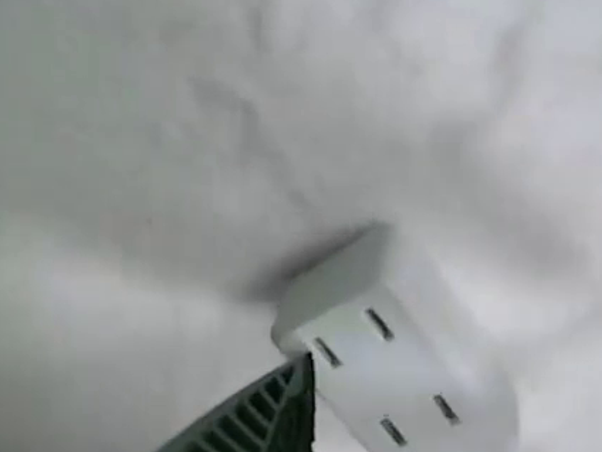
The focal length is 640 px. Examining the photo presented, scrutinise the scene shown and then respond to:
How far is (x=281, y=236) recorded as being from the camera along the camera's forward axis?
0.131m

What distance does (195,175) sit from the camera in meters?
0.126

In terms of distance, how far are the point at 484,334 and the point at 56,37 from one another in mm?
102

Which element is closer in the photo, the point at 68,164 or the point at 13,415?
the point at 68,164

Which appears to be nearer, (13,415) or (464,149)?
(464,149)

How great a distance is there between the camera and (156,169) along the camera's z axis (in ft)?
0.414

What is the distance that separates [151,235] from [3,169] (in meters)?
0.029

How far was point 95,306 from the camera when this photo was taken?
138mm

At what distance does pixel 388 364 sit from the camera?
0.408 ft

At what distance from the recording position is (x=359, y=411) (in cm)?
13.0

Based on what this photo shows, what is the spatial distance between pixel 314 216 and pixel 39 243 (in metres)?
0.055

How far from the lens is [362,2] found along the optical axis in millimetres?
113

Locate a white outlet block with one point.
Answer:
[399,361]

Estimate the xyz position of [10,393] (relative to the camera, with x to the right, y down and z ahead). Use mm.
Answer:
(-65, 37, 148)

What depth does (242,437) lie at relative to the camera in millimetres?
102

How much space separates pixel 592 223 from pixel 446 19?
0.168ft

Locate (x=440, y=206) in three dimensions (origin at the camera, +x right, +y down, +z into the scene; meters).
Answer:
(0.028, -0.004, 0.127)
